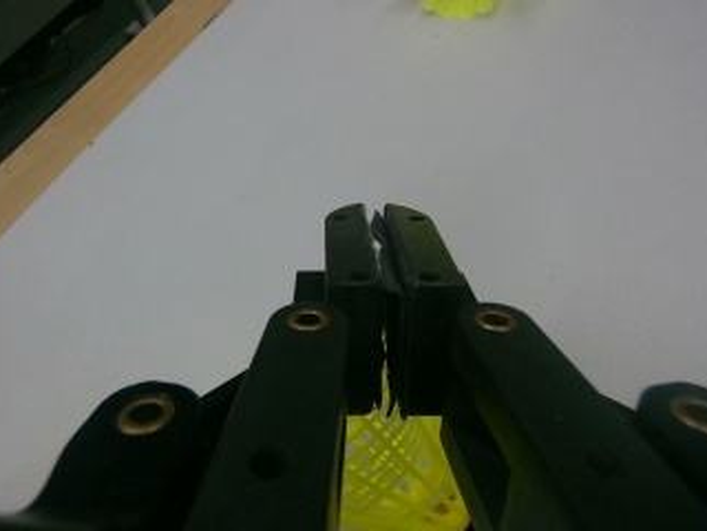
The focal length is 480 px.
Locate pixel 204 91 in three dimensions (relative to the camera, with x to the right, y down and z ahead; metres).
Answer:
(-0.094, -0.110, 0.300)

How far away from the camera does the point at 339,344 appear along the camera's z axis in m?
0.072

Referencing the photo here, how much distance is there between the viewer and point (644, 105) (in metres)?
0.217

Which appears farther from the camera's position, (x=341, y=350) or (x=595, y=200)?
(x=595, y=200)

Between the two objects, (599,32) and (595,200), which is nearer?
(595,200)

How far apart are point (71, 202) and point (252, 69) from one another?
136mm

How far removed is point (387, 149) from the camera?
0.239 metres

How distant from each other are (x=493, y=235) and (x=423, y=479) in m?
0.116

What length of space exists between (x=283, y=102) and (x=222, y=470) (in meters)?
0.255

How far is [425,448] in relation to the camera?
110 millimetres

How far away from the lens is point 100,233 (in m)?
0.254

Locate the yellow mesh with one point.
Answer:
(387, 465)

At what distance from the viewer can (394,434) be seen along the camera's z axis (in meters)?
0.107

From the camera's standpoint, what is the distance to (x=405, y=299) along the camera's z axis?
0.087 m

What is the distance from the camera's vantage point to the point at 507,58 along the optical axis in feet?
0.831

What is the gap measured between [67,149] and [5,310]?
0.465 ft

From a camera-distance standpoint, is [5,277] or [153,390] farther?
[5,277]

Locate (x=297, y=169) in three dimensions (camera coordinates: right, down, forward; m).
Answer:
(-0.029, -0.049, 0.246)
